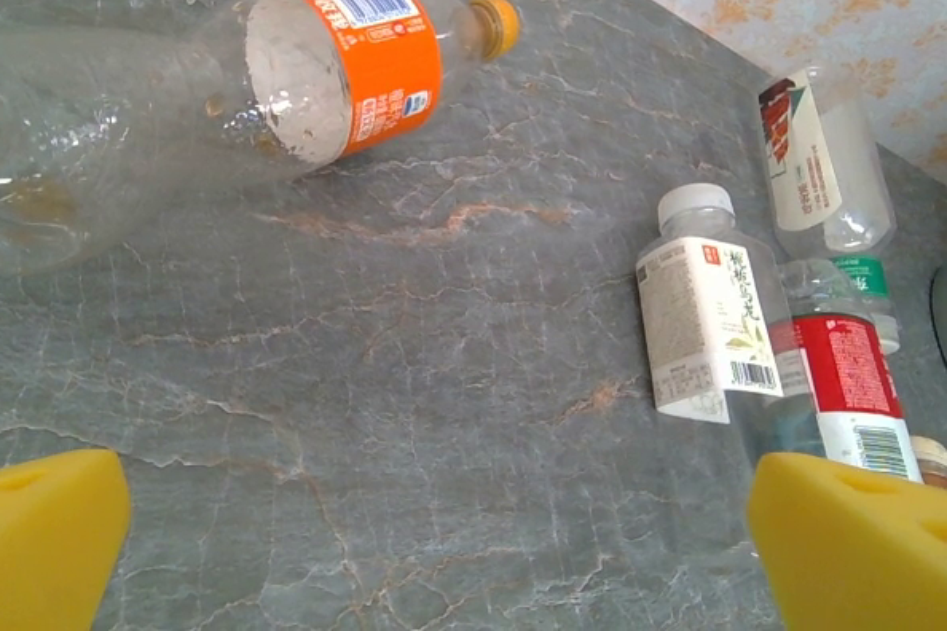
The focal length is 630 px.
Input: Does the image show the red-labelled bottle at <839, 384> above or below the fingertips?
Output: Above
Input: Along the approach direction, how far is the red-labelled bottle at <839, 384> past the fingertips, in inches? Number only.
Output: 7.4
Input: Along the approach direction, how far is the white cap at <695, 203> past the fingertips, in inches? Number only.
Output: 10.1
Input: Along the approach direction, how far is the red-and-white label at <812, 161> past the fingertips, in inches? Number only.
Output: 13.1
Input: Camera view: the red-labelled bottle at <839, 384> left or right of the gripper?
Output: right
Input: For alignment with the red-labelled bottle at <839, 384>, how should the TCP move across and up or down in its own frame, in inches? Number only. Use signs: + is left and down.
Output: -8.0, 5.0
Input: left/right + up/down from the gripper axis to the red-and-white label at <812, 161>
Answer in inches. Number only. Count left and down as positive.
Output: -9.8, 2.2
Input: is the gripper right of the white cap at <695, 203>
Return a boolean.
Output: False
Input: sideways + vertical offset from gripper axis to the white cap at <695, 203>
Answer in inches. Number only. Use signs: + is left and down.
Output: -5.6, 2.2
